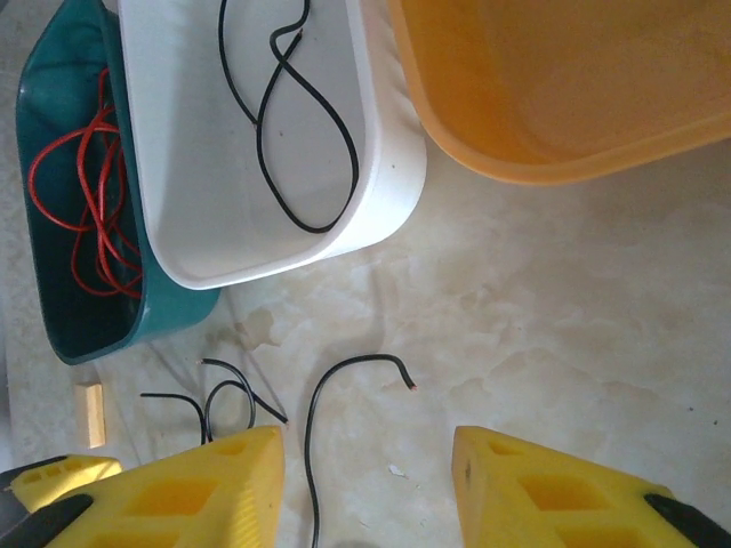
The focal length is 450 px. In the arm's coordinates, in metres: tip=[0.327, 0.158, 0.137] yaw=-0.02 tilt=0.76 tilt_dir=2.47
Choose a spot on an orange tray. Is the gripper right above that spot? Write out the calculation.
Orange tray: pixel (541, 91)
Spot straight below the gripper: (542, 356)
Offset right in the image ≈ 0.002 m
Offset up in the image ≈ 0.112 m
Image right, in the arm's axes = (cos(yaw), sin(yaw)) = (cos(-0.02), sin(-0.02)) = (1.000, -0.020)
Image up, in the arm's axes = (-sin(yaw), cos(yaw)) = (0.020, 1.000)
Move = offset right × image right + offset up × image up = 0.002 × (1.000, -0.020) + 0.112 × (0.020, 1.000) = (0.004, 0.112) m
Goal = tip + move = (0.327, 0.158) + (0.004, 0.112) = (0.331, 0.270) m
Length of the move = √(0.004² + 0.112²) = 0.112 m
Lined up (within 0.02 m)? 0.112 ≥ 0.02, so no
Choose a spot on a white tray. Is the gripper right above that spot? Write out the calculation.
White tray: pixel (219, 231)
Spot straight below the gripper: (542, 356)
Offset right in the image ≈ -0.186 m
Offset up in the image ≈ 0.062 m
Image right, in the arm's axes = (cos(yaw), sin(yaw)) = (cos(-0.02), sin(-0.02)) = (1.000, -0.020)
Image up, in the arm's axes = (-sin(yaw), cos(yaw)) = (0.020, 1.000)
Move = offset right × image right + offset up × image up = -0.186 × (1.000, -0.020) + 0.062 × (0.020, 1.000) = (-0.185, 0.066) m
Goal = tip + move = (0.327, 0.158) + (-0.185, 0.066) = (0.142, 0.224) m
Length of the move = √((-0.185)² + 0.066²) = 0.196 m
Lined up (within 0.02 m)? 0.196 ≥ 0.02, so no
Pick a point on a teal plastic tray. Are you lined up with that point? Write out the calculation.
Teal plastic tray: pixel (87, 325)
Spot straight below the gripper: (542, 356)
Offset right in the image ≈ -0.340 m
Offset up in the image ≈ -0.007 m (measured parallel to the ground, though from here the point appears above the landing spot)
Image right, in the arm's axes = (cos(yaw), sin(yaw)) = (cos(-0.02), sin(-0.02)) = (1.000, -0.020)
Image up, in the arm's axes = (-sin(yaw), cos(yaw)) = (0.020, 1.000)
Move = offset right × image right + offset up × image up = -0.340 × (1.000, -0.020) + (-0.007) × (0.020, 1.000) = (-0.340, 0.000) m
Goal = tip + move = (0.327, 0.158) + (-0.340, 0.000) = (-0.013, 0.158) m
Length of the move = √((-0.340)² + 0.000²) = 0.340 m
Lined up (within 0.02 m)? 0.340 ≥ 0.02, so no
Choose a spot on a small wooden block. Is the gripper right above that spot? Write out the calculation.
Small wooden block: pixel (89, 394)
Spot straight below the gripper: (542, 356)
Offset right in the image ≈ -0.413 m
Offset up in the image ≈ -0.080 m
Image right, in the arm's axes = (cos(yaw), sin(yaw)) = (cos(-0.02), sin(-0.02)) = (1.000, -0.020)
Image up, in the arm's axes = (-sin(yaw), cos(yaw)) = (0.020, 1.000)
Move = offset right × image right + offset up × image up = -0.413 × (1.000, -0.020) + (-0.080) × (0.020, 1.000) = (-0.415, -0.072) m
Goal = tip + move = (0.327, 0.158) + (-0.415, -0.072) = (-0.088, 0.086) m
Length of the move = √((-0.415)² + (-0.072)²) = 0.421 m
Lined up (within 0.02 m)? 0.421 ≥ 0.02, so no
